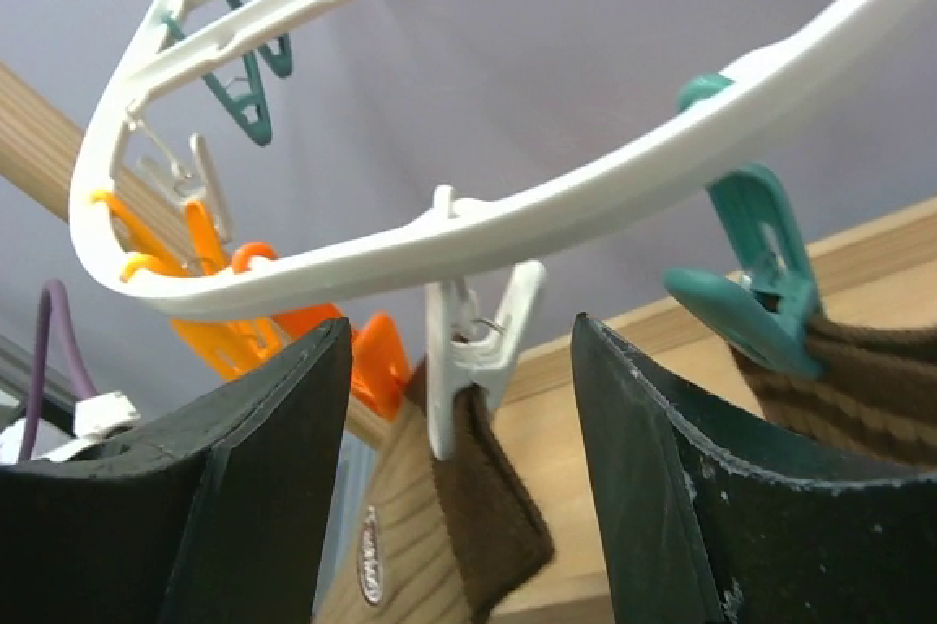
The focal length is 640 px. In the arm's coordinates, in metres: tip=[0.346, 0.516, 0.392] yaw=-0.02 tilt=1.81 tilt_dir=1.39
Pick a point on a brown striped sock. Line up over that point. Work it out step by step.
Brown striped sock: at (884, 394)
Going straight down, the gripper lands at: (462, 328)
Gap right in the image ≈ 0.073 m
Gap up in the image ≈ -0.022 m
Image right, in the arm's axes = (cos(yaw), sin(yaw)) = (cos(-0.02), sin(-0.02)) = (1.000, -0.020)
Image up, in the arm's axes = (-sin(yaw), cos(yaw)) = (0.020, 1.000)
Move = gap right × image right + gap up × image up = 0.073 × (1.000, -0.020) + (-0.022) × (0.020, 1.000) = (0.073, -0.023) m
Goal = tip + move = (0.346, 0.516) + (0.073, -0.023) = (0.419, 0.493) m
Length of the move = √(0.073² + (-0.023)²) = 0.077 m
Already lined up (within 0.02 m)? 0.077 ≥ 0.02, so no
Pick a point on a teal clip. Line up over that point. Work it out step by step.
Teal clip: at (754, 255)
Going straight down, the gripper lands at: (462, 328)
Gap right in the image ≈ 0.063 m
Gap up in the image ≈ -0.012 m (measured in the arm's xy plane; from this camera angle, the point appears above the landing spot)
Image right, in the arm's axes = (cos(yaw), sin(yaw)) = (cos(-0.02), sin(-0.02)) = (1.000, -0.020)
Image up, in the arm's axes = (-sin(yaw), cos(yaw)) = (0.020, 1.000)
Move = gap right × image right + gap up × image up = 0.063 × (1.000, -0.020) + (-0.012) × (0.020, 1.000) = (0.063, -0.013) m
Goal = tip + move = (0.346, 0.516) + (0.063, -0.013) = (0.409, 0.503) m
Length of the move = √(0.063² + (-0.013)²) = 0.064 m
Already lined up (within 0.02 m)? 0.064 ≥ 0.02, so no
